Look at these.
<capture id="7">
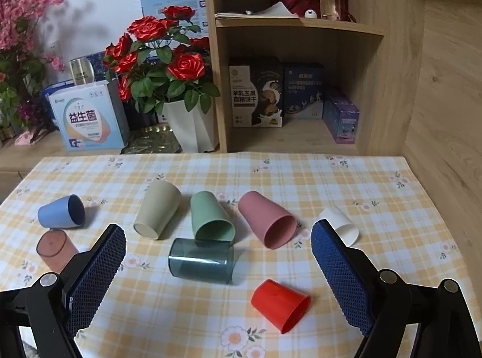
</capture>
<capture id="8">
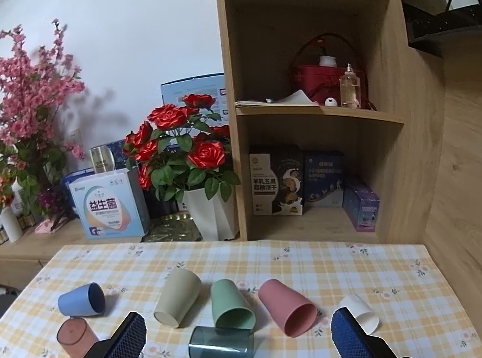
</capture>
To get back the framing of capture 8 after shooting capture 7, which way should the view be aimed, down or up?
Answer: up
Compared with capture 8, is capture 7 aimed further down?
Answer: yes
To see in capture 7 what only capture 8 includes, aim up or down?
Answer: up
